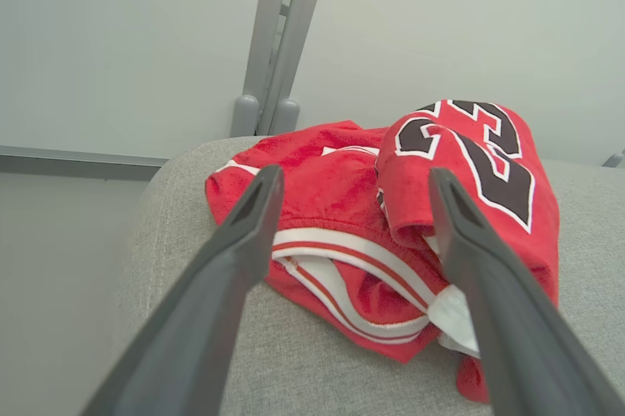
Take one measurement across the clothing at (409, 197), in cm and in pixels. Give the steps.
Real size ≈ 15.8 cm
Opposite edges: (328, 320), (473, 103)
Size in pixels = sqrt((473 - 328)^2 + (320 - 103)^2) = 261 px
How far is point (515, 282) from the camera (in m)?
0.073
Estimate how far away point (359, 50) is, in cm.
65.3
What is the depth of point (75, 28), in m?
0.527
